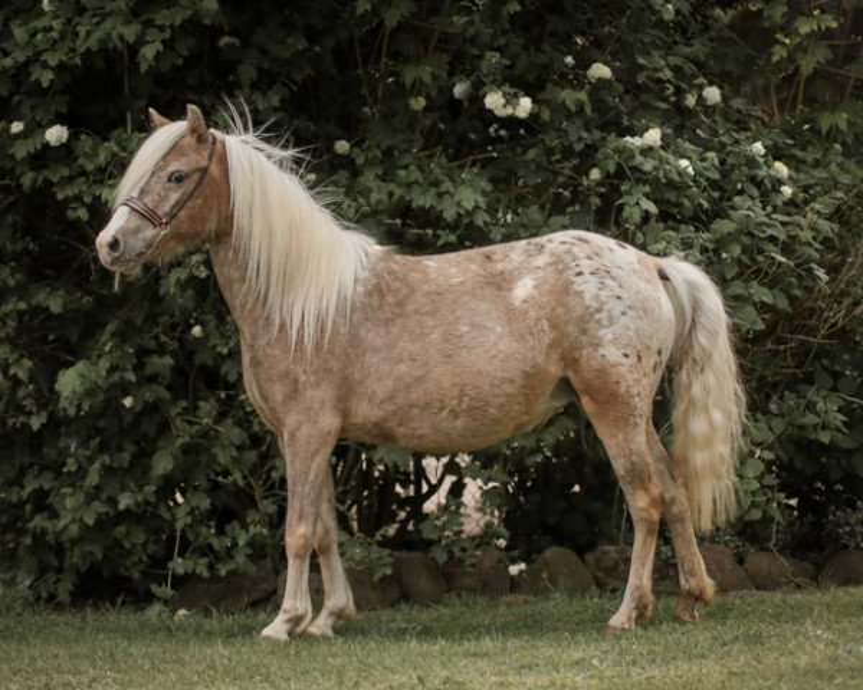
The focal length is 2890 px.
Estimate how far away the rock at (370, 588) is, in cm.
1438.9
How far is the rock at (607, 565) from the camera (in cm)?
1489.3
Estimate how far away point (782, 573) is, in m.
15.061
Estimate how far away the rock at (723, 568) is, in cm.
1479.8
